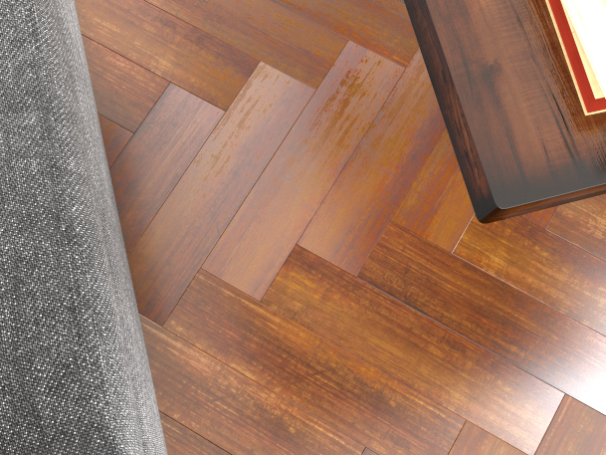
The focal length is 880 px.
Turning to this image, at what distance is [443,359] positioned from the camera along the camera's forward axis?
63.9 inches

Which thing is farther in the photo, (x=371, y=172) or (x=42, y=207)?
(x=371, y=172)

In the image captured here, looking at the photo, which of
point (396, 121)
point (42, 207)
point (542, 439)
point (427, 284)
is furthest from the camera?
point (396, 121)

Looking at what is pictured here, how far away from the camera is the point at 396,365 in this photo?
1621mm

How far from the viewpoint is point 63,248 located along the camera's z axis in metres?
1.34

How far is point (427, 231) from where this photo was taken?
5.61 feet

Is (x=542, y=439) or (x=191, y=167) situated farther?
(x=191, y=167)

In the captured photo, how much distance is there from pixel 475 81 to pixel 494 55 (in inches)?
1.5

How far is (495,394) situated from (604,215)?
0.42 meters

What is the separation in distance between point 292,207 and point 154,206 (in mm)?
270

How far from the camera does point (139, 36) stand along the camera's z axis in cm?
187

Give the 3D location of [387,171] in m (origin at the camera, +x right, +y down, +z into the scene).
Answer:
(0.17, -0.11, 1.75)

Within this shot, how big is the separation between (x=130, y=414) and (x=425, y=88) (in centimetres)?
92

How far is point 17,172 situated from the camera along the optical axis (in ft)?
4.48

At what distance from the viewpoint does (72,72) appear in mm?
1652

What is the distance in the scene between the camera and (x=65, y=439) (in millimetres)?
1230

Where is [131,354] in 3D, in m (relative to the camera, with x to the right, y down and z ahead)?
(-0.29, 0.21, 1.48)

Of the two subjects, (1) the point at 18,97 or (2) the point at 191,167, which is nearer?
(1) the point at 18,97

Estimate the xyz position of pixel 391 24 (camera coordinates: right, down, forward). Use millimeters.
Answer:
(186, -424, 1869)

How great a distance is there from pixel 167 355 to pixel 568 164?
94cm

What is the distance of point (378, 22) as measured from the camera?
1871mm

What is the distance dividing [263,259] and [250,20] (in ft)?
1.74

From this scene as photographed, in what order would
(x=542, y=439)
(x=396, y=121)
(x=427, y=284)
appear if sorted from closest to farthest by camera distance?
1. (x=542, y=439)
2. (x=427, y=284)
3. (x=396, y=121)
